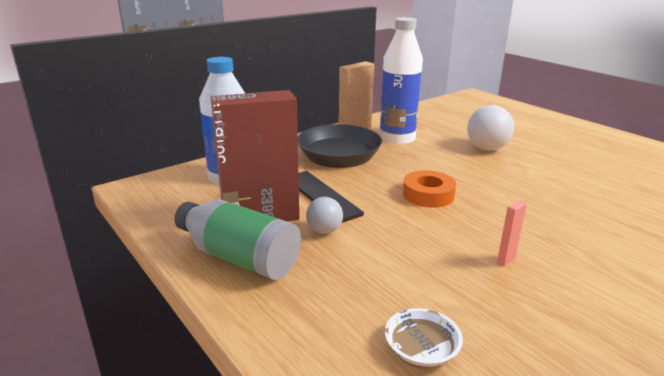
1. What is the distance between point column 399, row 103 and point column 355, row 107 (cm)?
8.2 cm
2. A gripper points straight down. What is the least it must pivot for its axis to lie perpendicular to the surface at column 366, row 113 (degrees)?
90 deg
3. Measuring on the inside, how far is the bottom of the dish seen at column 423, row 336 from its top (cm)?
1.0 cm
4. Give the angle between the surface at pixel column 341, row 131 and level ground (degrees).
60 deg
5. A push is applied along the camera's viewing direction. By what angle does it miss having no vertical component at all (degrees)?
27 deg
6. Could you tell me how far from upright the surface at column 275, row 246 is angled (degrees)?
1 deg
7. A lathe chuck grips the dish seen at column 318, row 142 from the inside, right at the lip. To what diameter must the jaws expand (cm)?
11.9 cm
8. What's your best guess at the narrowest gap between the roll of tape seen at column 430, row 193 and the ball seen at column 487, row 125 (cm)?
12.4 cm
